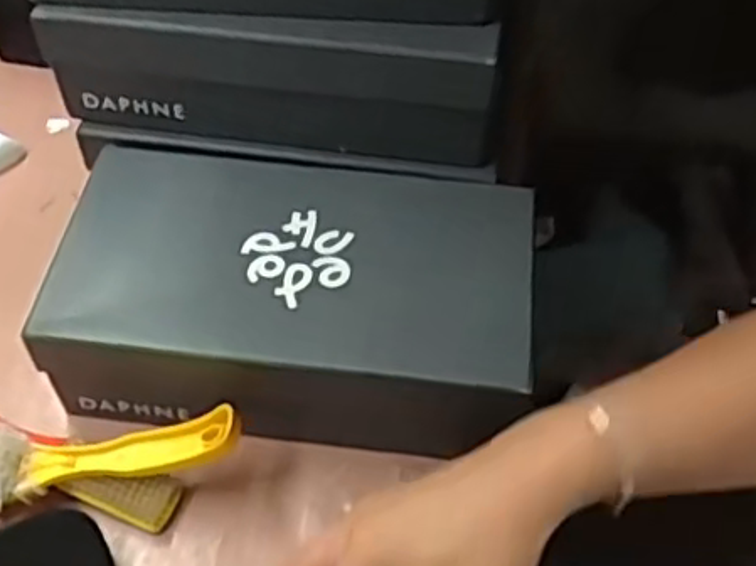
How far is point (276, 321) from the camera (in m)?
0.583
